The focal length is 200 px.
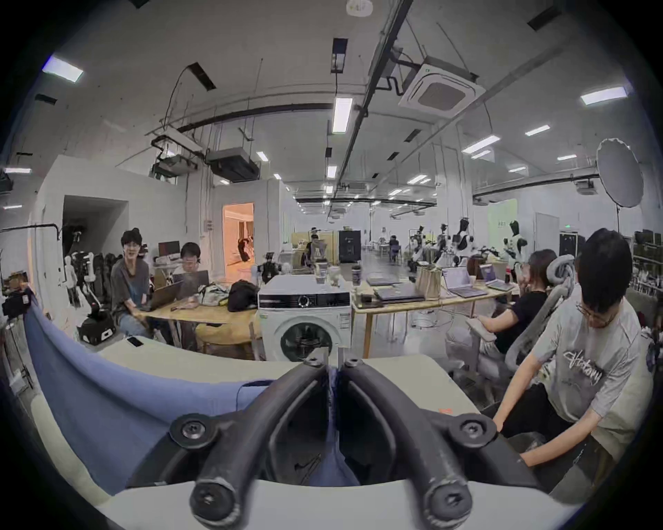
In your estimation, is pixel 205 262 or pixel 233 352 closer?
pixel 233 352

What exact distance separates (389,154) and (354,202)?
2.957 metres

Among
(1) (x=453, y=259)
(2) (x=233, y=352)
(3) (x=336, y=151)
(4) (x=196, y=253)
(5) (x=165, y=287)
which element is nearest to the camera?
(5) (x=165, y=287)

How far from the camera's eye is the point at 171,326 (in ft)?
4.082

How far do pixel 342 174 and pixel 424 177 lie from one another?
315.8 centimetres

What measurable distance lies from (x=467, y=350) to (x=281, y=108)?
170.08 inches

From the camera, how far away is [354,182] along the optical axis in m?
8.064

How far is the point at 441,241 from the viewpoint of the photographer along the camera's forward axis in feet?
15.290

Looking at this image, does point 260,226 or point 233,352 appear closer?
point 233,352

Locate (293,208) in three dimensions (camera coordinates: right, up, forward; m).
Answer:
(-1.532, 2.281, 7.655)

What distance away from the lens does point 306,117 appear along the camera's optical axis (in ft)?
16.898

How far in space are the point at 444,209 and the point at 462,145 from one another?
2526 mm

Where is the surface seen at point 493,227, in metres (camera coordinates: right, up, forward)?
(3.953, 0.928, 3.673)

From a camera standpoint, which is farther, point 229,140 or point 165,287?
point 229,140

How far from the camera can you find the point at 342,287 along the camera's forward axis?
1264 millimetres

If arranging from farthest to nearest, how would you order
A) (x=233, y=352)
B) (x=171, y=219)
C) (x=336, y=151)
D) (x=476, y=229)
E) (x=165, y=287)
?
(x=336, y=151) → (x=476, y=229) → (x=171, y=219) → (x=233, y=352) → (x=165, y=287)

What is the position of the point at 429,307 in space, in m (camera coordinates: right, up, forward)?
(0.655, -0.285, 1.195)

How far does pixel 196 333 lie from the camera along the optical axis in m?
1.400

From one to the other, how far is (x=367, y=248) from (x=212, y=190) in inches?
251.57

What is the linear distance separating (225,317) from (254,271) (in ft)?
4.892

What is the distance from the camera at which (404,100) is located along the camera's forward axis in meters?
2.121

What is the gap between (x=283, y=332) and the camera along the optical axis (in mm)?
1201

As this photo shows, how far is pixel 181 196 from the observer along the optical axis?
4694 mm
